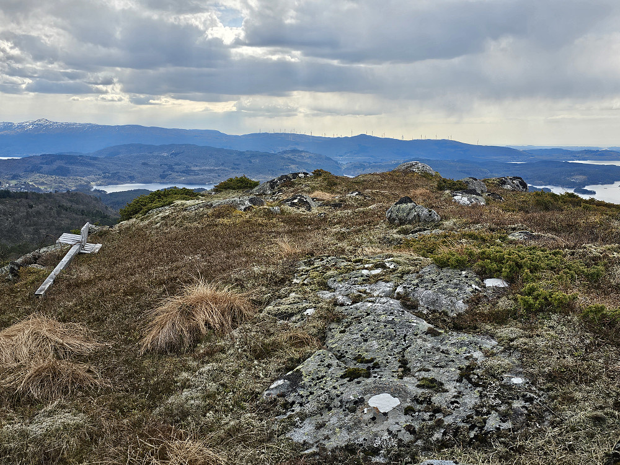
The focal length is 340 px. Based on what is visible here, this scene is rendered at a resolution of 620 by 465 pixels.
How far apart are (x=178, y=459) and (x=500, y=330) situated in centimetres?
520

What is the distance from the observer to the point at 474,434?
12.9 ft

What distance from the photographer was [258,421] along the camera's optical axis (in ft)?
16.2

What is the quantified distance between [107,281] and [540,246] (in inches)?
522

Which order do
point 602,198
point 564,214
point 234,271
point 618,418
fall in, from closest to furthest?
point 618,418
point 234,271
point 564,214
point 602,198

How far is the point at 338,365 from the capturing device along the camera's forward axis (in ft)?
18.8

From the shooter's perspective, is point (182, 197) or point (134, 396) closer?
point (134, 396)

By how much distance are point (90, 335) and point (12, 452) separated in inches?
141

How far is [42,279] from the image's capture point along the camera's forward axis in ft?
42.4

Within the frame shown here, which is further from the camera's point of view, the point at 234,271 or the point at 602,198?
the point at 602,198

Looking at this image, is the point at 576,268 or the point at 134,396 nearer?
the point at 134,396

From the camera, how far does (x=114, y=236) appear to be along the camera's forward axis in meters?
20.5

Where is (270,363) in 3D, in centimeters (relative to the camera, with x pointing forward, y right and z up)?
(630, -73, -242)

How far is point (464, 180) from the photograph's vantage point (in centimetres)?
3331

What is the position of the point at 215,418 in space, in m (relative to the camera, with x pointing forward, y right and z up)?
(5.18, -1.44, -2.83)

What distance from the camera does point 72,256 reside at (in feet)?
48.1

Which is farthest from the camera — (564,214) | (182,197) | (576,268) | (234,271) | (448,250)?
(182,197)

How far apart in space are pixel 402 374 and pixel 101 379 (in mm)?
5402

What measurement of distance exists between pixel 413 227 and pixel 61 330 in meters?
12.1

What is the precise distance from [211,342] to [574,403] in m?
6.19

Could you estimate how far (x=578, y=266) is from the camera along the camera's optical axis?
290 inches

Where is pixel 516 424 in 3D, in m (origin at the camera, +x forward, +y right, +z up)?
(3.90, 2.37, -2.20)

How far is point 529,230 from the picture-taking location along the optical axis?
1103cm
